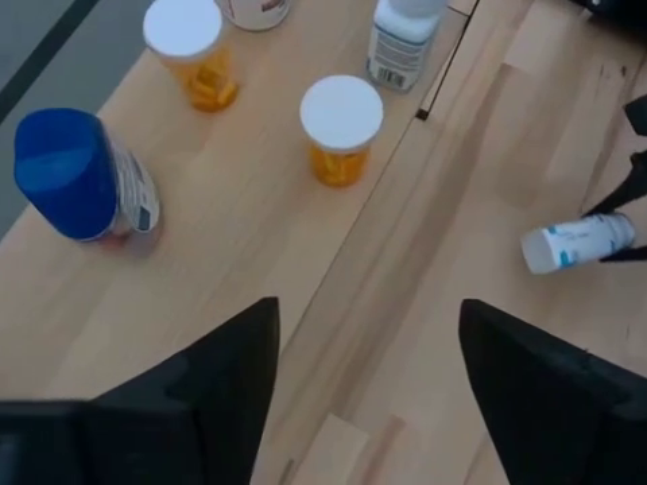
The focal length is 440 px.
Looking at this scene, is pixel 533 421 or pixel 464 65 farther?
pixel 464 65

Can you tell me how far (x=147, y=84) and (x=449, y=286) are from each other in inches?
12.36

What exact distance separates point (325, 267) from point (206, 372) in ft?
0.71

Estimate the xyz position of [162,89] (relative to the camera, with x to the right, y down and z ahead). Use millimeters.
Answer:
(-114, -108, 313)

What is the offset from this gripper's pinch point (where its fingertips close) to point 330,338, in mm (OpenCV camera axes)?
(-6, 71, 305)

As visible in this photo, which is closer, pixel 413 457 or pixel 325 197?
pixel 325 197

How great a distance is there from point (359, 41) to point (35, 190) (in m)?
0.23

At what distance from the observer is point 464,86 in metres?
0.48

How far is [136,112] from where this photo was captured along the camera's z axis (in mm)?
308

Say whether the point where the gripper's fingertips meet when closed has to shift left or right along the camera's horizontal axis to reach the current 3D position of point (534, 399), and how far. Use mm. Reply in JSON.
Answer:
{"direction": "right", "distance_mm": 23}

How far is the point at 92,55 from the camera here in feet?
4.65

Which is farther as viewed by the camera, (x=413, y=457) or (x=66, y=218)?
(x=413, y=457)

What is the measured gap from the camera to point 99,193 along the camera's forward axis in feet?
0.69

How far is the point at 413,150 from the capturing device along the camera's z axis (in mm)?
461

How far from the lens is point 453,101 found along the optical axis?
475 millimetres

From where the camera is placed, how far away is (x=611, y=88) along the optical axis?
1.569ft

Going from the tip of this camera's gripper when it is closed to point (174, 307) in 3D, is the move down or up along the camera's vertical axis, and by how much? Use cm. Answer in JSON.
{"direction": "down", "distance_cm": 2.1}

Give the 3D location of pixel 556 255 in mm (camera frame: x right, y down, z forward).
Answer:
(197, 11, 362)

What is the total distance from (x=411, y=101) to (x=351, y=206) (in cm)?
9.1

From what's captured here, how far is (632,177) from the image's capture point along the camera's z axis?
351 mm

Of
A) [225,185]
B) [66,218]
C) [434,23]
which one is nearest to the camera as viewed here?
[66,218]

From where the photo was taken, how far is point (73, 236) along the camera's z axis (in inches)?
8.64

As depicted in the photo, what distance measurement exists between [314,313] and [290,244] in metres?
0.15

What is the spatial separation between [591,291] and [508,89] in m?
0.23

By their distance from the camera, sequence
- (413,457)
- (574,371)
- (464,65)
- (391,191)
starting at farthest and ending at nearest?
(464,65), (391,191), (413,457), (574,371)

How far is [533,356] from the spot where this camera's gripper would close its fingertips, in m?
0.04

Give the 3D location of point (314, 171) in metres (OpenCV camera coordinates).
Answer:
(-0.006, -0.047, 0.295)
